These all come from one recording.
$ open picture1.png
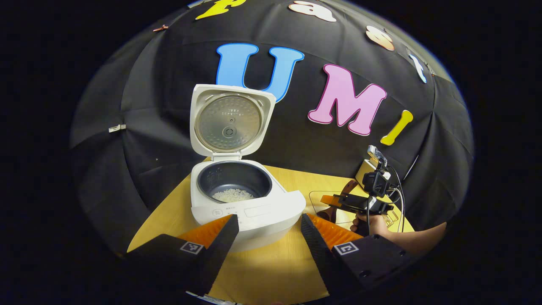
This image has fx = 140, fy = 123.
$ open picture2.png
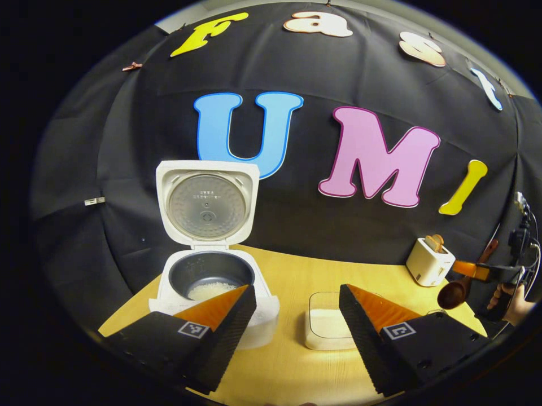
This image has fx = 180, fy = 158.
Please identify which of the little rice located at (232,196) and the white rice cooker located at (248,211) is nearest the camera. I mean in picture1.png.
the white rice cooker

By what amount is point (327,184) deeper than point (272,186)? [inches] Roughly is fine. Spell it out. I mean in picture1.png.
fourteen inches

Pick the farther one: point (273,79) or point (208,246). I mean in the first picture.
point (273,79)

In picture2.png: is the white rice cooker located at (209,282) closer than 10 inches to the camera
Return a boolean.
false

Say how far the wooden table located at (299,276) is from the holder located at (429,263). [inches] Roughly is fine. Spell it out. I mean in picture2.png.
twenty inches

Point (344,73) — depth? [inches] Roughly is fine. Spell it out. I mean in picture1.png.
fifteen inches

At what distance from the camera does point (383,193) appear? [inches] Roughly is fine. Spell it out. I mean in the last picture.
nineteen inches

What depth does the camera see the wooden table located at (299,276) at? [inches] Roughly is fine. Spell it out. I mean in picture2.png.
twenty-four inches

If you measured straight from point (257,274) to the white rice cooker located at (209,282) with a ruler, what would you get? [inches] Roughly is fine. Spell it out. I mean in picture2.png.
seven inches

